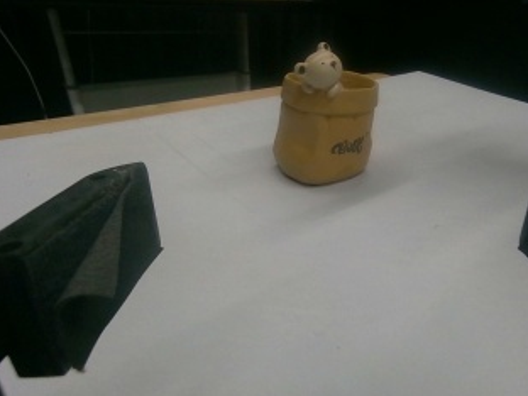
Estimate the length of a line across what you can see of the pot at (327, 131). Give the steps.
True span ≈ 9.9 cm
Opposite edges: (282, 109), (372, 122)
Apparent span = √((372 − 282)² + (122 − 109)²) = 91 px
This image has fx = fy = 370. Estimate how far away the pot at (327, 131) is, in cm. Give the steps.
Depth = focal length × true span ÷ apparent span = 370 × 9.9 ÷ 91 = 40.3 cm
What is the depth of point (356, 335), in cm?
23.5
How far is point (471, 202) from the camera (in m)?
0.39
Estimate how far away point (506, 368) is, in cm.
22.2
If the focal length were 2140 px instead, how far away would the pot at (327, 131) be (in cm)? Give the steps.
Depth = focal length × true span ÷ apparent span = 2140 × 9.9 ÷ 91 = 232.8 cm
